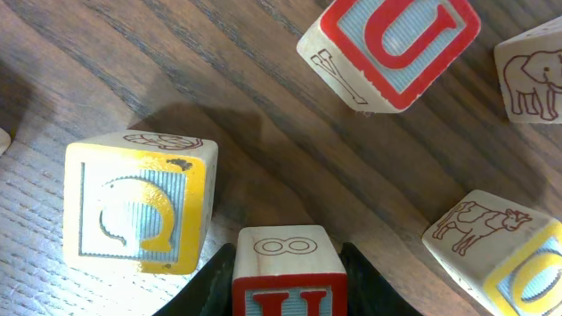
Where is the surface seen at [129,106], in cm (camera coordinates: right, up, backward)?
(-4.7, 1.6, -9.0)

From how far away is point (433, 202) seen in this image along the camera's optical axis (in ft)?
0.354

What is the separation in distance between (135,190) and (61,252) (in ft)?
0.185

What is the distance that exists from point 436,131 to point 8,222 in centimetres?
14.7

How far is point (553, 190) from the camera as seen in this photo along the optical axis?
11.3 cm

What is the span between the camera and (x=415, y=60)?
6.7 centimetres

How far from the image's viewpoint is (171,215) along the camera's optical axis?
67mm

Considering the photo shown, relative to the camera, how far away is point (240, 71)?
9.1 centimetres

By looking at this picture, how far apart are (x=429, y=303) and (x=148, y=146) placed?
122mm

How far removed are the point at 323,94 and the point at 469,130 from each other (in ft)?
0.186

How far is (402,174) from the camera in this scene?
104mm

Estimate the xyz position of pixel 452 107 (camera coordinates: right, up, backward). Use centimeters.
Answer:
(6.1, 1.8, -10.2)

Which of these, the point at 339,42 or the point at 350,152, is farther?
the point at 350,152

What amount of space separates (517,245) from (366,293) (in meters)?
0.052

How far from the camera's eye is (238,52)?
9.0cm

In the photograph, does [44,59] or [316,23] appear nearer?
[316,23]

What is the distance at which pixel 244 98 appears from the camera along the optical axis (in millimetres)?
93

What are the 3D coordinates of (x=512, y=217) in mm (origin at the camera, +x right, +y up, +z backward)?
(73, -19, -89)

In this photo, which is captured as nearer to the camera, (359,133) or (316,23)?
(316,23)

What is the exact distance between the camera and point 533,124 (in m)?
0.107

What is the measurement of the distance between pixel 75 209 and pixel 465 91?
0.403ft
